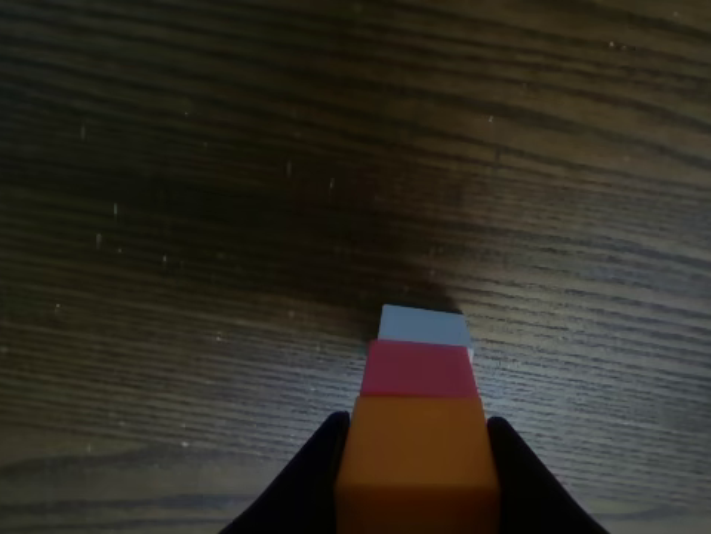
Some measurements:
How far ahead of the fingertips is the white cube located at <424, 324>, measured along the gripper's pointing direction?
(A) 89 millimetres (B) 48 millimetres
B
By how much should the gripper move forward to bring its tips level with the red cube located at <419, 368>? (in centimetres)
1.7 centimetres
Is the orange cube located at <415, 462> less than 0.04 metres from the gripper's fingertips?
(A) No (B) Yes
B
